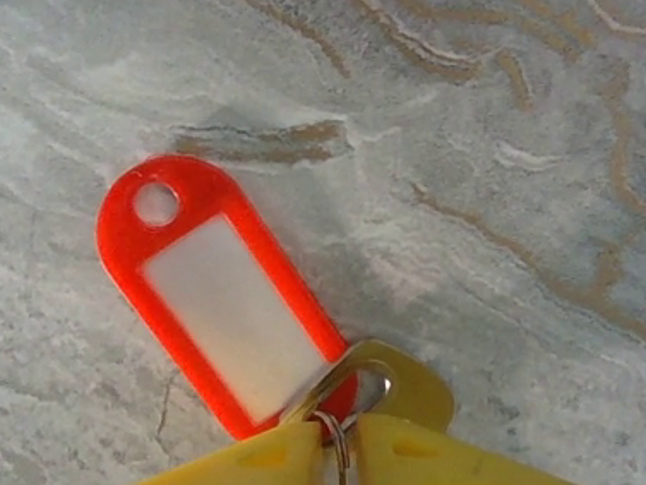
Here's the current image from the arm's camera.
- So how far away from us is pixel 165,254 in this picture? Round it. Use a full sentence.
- Measured from the camera, pixel 165,254 is 10 cm away.
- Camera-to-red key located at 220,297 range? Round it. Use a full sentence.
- From the viewpoint of this photo, the red key located at 220,297 is 10 cm away.
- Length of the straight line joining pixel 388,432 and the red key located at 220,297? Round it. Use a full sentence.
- The vector from pixel 388,432 to the red key located at 220,297 has a length of 3 cm.
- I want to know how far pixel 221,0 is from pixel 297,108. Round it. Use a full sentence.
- Going straight from pixel 221,0 to pixel 297,108 covers 2 cm.
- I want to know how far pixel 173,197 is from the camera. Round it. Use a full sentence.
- In this image, the depth of pixel 173,197 is roughly 9 cm.
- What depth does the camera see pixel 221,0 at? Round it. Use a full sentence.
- From the look of it, pixel 221,0 is 9 cm from the camera.
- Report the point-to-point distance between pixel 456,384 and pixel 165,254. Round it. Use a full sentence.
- Pixel 456,384 and pixel 165,254 sit about 5 cm from each other.
